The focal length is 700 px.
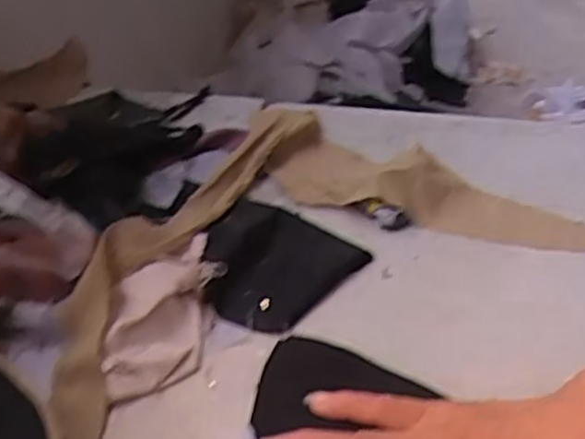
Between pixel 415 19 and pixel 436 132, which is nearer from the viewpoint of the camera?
pixel 436 132

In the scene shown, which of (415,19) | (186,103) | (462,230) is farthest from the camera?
(415,19)

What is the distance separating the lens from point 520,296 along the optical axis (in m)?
0.486

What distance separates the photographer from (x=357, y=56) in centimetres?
131.4

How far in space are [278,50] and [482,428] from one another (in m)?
1.031

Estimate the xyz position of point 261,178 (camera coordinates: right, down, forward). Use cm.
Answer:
(-2.7, -3.5, 59.8)

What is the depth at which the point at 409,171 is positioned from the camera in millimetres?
554

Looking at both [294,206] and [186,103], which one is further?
[186,103]

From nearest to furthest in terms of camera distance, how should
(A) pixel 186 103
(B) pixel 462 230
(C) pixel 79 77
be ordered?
(B) pixel 462 230, (A) pixel 186 103, (C) pixel 79 77

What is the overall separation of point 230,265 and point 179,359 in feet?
0.276

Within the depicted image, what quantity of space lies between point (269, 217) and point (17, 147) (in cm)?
22.3

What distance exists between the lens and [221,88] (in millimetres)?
1435

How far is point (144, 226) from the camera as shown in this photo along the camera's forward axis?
52.6 centimetres

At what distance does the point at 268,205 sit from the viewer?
0.579 meters

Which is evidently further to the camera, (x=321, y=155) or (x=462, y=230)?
(x=321, y=155)

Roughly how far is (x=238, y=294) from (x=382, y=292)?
104 millimetres

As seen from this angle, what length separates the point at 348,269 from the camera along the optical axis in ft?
1.707

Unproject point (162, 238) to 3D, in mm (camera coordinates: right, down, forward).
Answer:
(-98, 14, 531)

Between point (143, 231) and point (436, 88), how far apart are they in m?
1.059

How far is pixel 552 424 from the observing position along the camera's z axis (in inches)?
12.29

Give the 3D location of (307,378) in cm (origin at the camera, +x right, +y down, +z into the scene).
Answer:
(0.8, 8.5, 37.3)

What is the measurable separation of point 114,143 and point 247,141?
116 millimetres

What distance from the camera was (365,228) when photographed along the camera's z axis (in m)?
0.541
